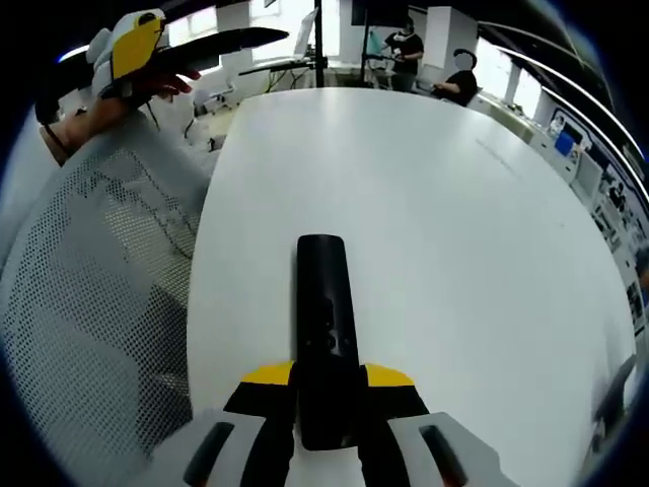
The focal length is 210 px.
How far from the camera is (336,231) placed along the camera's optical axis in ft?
0.620

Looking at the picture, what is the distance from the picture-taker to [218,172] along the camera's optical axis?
0.821ft

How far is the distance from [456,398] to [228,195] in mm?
292

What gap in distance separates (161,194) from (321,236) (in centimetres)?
21.2

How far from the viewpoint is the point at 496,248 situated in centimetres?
18.2

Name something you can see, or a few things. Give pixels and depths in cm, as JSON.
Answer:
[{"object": "slim black remote control", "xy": [325, 305], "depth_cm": 12.2}, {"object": "white table", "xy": [467, 202], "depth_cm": 22.1}]

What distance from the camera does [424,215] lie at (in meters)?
0.203

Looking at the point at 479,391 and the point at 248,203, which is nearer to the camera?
the point at 479,391

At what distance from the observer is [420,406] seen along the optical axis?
0.206 ft

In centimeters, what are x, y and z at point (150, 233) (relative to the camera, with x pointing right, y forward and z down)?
(-19.4, 17.7, -2.9)

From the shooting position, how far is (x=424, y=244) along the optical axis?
182mm

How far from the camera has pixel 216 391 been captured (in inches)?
4.43

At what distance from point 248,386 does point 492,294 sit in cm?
20.2

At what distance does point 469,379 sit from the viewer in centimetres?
11.4

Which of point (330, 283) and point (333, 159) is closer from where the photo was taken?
point (330, 283)

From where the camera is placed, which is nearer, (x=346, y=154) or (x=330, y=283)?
(x=330, y=283)

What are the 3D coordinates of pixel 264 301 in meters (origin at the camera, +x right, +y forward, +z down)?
(-0.046, 0.152, 0.031)

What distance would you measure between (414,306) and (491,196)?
23.4 centimetres
